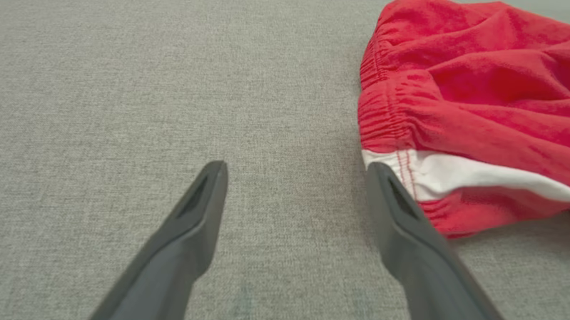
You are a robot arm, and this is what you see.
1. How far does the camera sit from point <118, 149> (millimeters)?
Roughly 187 millimeters
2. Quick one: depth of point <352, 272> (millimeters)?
Roughly 151 millimeters
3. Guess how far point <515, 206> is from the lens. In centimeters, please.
Roughly 14.8 centimeters
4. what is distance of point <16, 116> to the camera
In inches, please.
Roughly 7.9 inches
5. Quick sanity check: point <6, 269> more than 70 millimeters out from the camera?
Yes
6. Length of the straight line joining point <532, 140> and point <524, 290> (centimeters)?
Roughly 6.7 centimeters
